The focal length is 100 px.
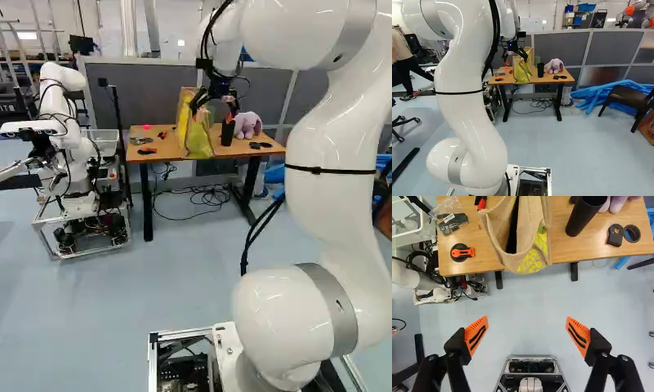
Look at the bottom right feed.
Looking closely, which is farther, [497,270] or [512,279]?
[512,279]

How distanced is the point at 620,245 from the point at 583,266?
2.383 feet

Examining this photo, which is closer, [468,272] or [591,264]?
[468,272]

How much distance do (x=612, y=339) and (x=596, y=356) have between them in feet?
4.495

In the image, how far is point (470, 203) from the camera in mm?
463

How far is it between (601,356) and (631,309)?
1.462m

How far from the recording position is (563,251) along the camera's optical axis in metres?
0.444

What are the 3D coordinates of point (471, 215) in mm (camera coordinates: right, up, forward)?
(-264, 392, 461)

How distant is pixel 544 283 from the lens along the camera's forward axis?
1119 millimetres

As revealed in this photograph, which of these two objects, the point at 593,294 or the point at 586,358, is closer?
the point at 586,358

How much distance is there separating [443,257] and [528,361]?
45.92 inches

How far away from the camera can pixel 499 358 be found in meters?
1.125

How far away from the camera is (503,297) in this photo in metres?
1.138

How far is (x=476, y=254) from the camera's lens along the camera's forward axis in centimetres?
45.6

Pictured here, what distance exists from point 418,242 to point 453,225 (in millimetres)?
324

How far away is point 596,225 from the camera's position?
440mm

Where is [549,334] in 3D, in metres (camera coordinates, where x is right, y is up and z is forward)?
(0.254, -0.417, 1.108)

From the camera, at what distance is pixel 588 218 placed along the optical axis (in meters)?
0.327

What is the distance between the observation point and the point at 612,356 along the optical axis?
0.107 meters

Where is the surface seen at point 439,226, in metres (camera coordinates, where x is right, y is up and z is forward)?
(-0.410, 0.337, 0.449)

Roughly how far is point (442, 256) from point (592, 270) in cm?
130.7

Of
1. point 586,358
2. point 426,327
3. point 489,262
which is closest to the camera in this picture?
point 586,358

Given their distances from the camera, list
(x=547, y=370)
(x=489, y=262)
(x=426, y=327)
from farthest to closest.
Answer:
1. (x=426, y=327)
2. (x=547, y=370)
3. (x=489, y=262)
